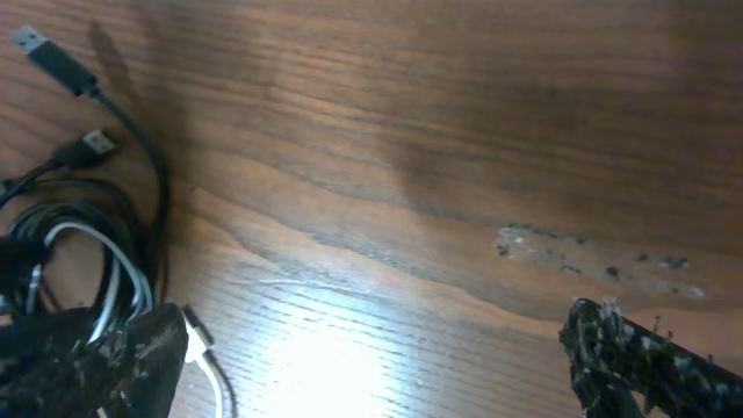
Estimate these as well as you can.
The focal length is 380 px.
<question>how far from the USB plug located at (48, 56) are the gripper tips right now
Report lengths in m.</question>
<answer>approx. 0.24 m</answer>
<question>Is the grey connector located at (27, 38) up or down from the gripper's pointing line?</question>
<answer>up</answer>
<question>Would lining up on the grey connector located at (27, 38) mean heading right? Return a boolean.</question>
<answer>false</answer>
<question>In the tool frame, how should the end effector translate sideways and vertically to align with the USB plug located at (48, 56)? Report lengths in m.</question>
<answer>left by 0.18 m / up by 0.06 m</answer>
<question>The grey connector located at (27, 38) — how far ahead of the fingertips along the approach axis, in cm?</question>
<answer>approx. 16 cm</answer>
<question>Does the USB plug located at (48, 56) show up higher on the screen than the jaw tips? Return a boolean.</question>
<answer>true</answer>
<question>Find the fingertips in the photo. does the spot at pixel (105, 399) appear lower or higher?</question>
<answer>lower</answer>
